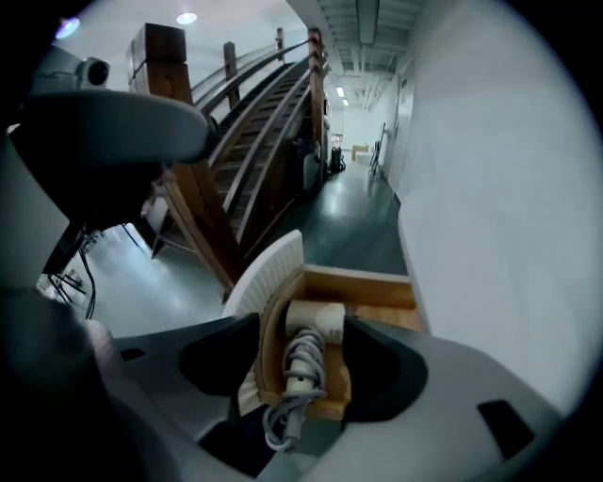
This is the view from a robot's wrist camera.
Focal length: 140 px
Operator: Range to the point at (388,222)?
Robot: 150 cm
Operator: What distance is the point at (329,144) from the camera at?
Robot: 236 cm
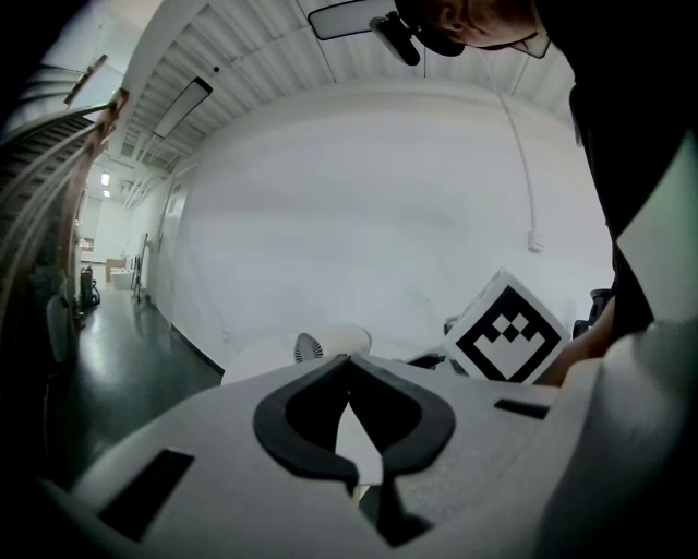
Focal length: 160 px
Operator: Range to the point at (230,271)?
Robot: 108 cm
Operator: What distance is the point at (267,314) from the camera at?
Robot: 95 cm
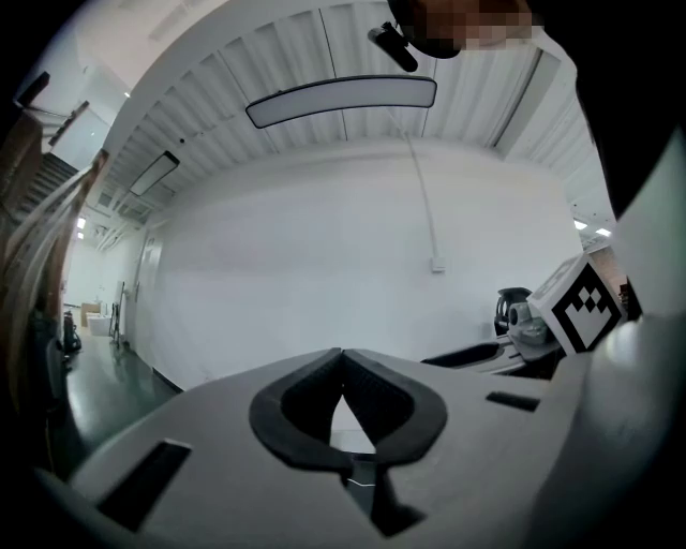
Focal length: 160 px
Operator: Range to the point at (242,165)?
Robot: 155 cm
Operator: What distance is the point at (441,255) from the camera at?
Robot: 98 cm
